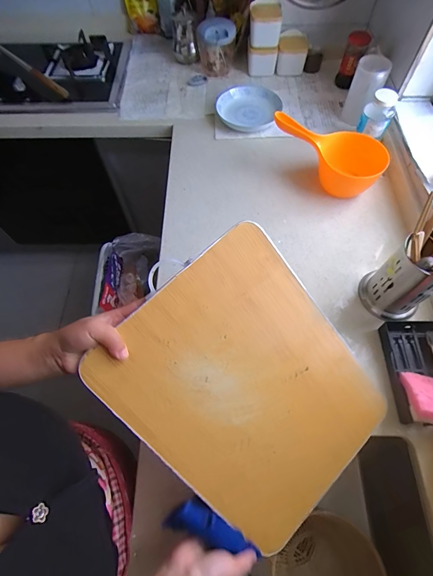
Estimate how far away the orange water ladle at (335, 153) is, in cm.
78.3
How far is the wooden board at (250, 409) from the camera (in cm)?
43.3
